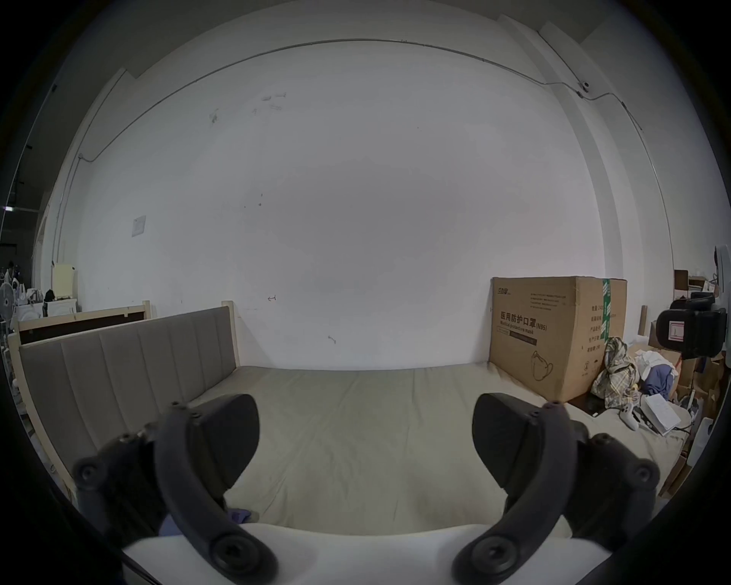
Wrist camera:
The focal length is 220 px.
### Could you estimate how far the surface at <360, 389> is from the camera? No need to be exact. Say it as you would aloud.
eighty-nine centimetres

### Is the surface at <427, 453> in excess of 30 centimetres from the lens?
yes

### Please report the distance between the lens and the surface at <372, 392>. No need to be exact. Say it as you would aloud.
eighty-five centimetres

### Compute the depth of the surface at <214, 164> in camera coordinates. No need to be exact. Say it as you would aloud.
one hundred seven centimetres

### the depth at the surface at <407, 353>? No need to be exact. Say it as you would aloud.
one hundred fourteen centimetres

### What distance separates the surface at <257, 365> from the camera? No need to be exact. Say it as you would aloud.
one hundred thirteen centimetres

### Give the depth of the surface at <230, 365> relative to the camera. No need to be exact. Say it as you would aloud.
one hundred centimetres

